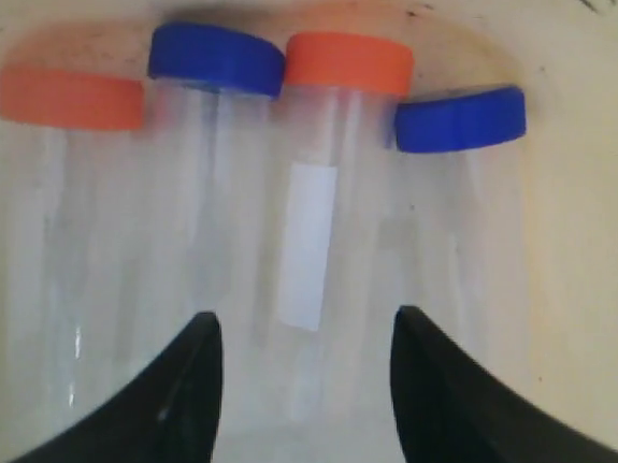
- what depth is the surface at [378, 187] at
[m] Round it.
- 0.16 meters
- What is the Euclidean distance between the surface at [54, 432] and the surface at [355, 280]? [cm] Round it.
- 11 centimeters
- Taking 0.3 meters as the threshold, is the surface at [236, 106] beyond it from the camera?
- No
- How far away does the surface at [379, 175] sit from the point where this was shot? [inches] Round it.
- 6 inches
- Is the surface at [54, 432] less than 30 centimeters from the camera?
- Yes
